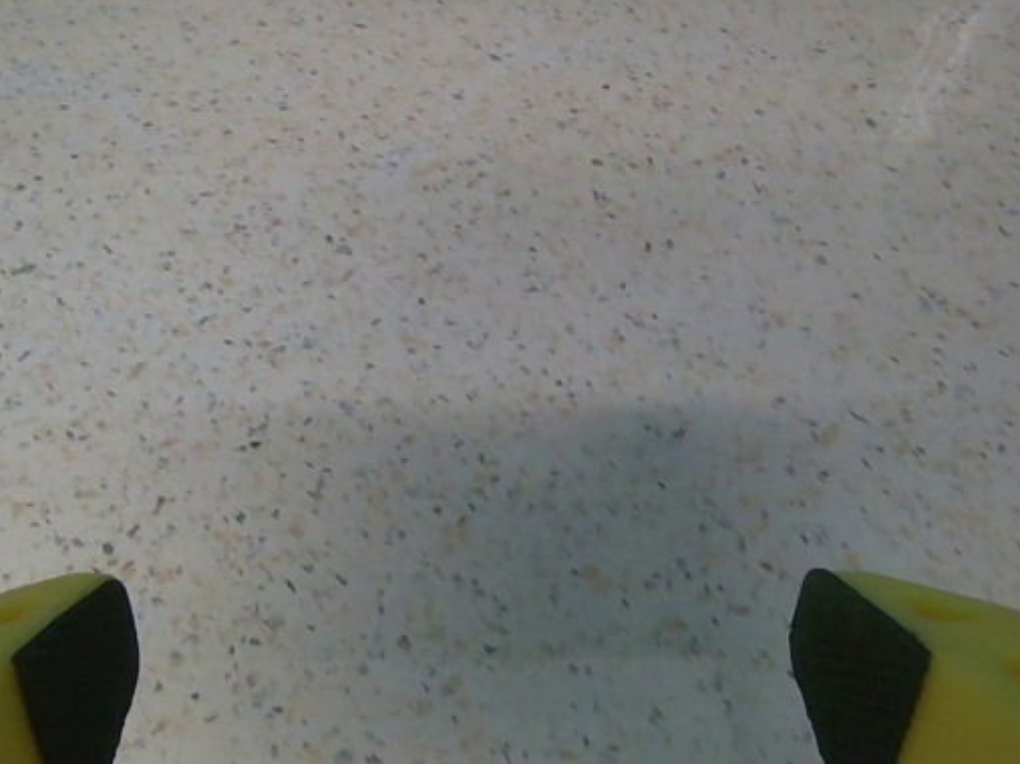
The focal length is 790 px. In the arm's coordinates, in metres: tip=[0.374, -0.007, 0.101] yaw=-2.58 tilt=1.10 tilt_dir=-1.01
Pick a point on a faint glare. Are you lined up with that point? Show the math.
Faint glare: pixel (972, 35)
Spot straight below the gripper: (469, 744)
Offset right in the picture ~ 0.200 m
Offset up in the picture ~ 0.241 m
Picture right, in the arm's axes = (cos(yaw), sin(yaw)) = (cos(-2.58), sin(-2.58)) = (-0.846, -0.533)
Picture up, in the arm's axes = (-sin(yaw), cos(yaw)) = (0.533, -0.846)
Move = offset right * picture right + offset up * picture up = 0.200 * (-0.846, -0.533) + 0.241 * (0.533, -0.846) = (-0.041, -0.310) m
Goal = tip + move = (0.374, -0.007) + (-0.041, -0.310) = (0.333, -0.317) m
Length of the move = sqrt((-0.041)**2 + (-0.310)**2) = 0.313 m
Lined up (within 0.02 m)? 0.313 >= 0.02, so no
